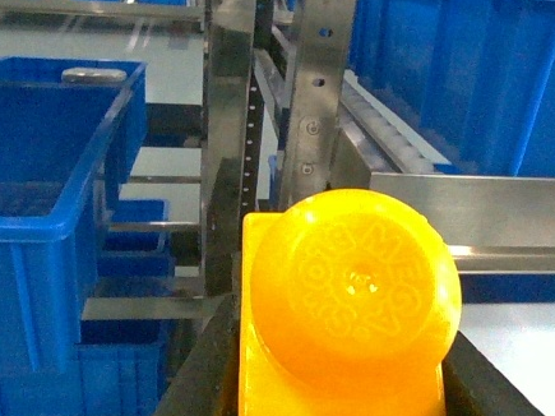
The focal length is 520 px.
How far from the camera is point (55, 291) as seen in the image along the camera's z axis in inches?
17.46

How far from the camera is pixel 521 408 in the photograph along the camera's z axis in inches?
2.66

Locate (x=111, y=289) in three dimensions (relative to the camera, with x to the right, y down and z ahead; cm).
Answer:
(-20.3, 9.9, 62.5)

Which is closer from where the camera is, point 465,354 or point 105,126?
point 465,354

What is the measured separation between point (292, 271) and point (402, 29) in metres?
0.634

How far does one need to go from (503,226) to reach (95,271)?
1.474 feet

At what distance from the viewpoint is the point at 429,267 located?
0.226ft

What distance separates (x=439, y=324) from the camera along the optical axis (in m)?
0.068

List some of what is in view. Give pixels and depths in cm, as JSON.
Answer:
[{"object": "orange-yellow two-stud brick", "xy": [350, 291], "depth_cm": 6.7}]

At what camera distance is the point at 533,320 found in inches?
22.06

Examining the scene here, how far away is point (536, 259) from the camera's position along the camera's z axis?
1.628 feet

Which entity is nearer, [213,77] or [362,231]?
[362,231]

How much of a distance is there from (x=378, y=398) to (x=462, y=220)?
41.8 cm

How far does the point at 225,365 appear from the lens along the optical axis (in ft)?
0.234

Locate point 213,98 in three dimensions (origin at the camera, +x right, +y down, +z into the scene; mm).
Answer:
(-61, -104, 486)

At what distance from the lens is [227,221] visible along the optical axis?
568 millimetres

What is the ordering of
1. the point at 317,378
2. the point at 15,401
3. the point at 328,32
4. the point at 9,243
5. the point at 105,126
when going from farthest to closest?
the point at 15,401 > the point at 105,126 > the point at 328,32 > the point at 9,243 > the point at 317,378

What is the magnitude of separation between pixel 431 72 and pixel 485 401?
1.672ft
